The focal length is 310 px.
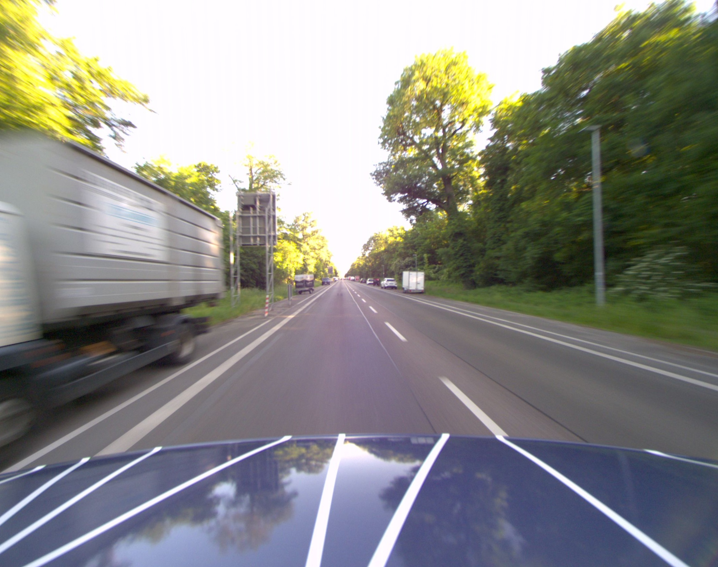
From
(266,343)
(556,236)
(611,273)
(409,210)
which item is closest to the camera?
(266,343)

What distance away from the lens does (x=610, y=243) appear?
1578 centimetres

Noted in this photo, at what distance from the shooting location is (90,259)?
11.7 ft

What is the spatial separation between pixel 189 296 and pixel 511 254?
22.7 metres

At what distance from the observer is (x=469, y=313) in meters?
14.5

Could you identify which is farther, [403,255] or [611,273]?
[403,255]

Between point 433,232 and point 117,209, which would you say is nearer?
point 117,209

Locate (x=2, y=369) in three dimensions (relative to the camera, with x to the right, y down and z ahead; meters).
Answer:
(-3.13, 0.75, 2.52)

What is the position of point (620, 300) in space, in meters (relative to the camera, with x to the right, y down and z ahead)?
(11.92, 0.79, 14.77)

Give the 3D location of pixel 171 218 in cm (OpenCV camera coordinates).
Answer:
(-345, -119, 541)

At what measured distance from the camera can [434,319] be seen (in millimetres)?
12285

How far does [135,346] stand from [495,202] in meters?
31.7

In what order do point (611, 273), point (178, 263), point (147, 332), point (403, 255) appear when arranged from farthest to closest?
point (403, 255), point (611, 273), point (178, 263), point (147, 332)

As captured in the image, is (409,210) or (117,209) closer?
(117,209)

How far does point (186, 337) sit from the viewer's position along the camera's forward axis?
5.81 metres

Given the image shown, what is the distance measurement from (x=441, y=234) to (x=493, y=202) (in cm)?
2473

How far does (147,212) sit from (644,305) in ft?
59.7

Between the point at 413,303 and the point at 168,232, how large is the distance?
16395mm

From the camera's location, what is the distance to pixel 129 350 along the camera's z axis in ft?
16.3

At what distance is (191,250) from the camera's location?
6151mm

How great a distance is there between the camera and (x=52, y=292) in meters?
3.09

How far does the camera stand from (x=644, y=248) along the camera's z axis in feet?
51.9

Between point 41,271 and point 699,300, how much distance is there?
62.1ft
